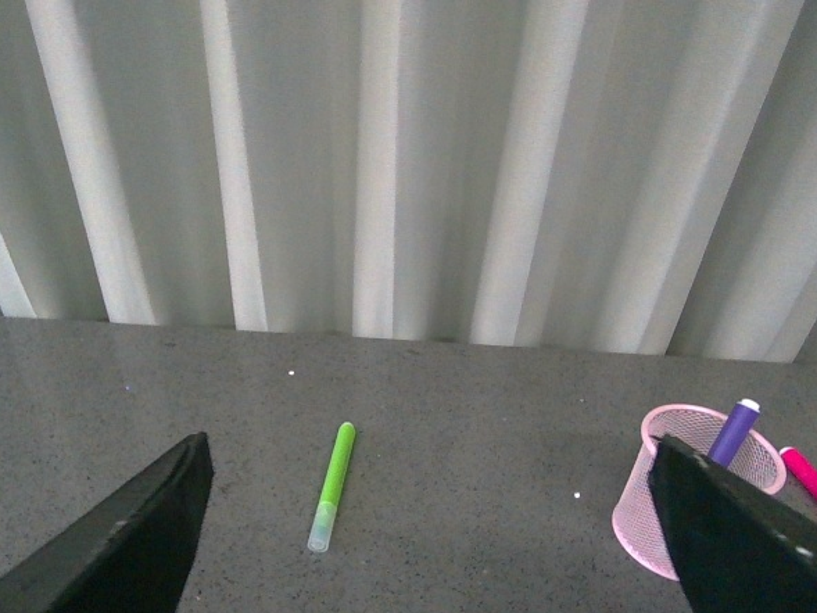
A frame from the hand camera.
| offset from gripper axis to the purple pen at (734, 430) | 246 mm right, then 180 mm down |
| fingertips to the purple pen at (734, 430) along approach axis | 227 mm |
